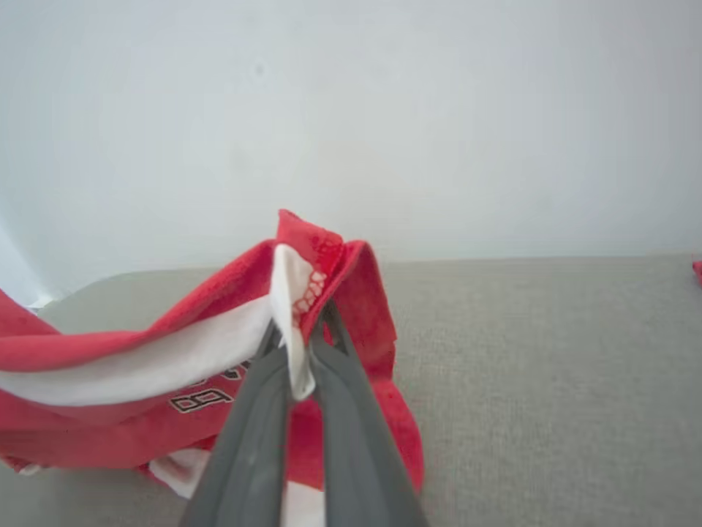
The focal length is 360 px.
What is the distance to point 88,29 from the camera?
0.594m

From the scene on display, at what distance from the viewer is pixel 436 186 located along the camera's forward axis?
0.546 meters

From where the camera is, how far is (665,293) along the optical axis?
0.878 feet

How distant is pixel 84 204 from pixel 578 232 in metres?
0.971

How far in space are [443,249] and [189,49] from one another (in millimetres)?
509

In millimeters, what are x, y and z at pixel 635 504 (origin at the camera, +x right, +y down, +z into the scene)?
(122, 103, 151)

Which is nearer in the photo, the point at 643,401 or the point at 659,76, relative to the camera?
the point at 643,401

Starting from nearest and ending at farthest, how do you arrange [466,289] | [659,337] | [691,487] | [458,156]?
1. [691,487]
2. [659,337]
3. [466,289]
4. [458,156]

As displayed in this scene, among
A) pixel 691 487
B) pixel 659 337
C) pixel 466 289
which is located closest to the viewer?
pixel 691 487

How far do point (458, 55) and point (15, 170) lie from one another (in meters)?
1.018

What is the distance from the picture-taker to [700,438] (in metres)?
0.170

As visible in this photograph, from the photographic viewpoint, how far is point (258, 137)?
59.3 centimetres

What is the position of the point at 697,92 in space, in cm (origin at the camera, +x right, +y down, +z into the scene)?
(38.1, -18.8, 42.1)

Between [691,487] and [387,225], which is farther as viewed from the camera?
[387,225]

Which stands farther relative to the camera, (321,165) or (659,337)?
(321,165)

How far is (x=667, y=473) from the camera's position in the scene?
15.9cm

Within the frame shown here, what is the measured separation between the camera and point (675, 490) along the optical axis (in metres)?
0.152

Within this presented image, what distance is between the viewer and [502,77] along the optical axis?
469mm

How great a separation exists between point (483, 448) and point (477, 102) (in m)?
0.436

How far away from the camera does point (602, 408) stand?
19.4 centimetres

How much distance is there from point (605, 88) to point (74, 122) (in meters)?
0.892

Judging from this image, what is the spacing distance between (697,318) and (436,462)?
0.197m

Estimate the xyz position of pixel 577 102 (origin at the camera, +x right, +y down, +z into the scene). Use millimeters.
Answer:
(267, -191, 458)
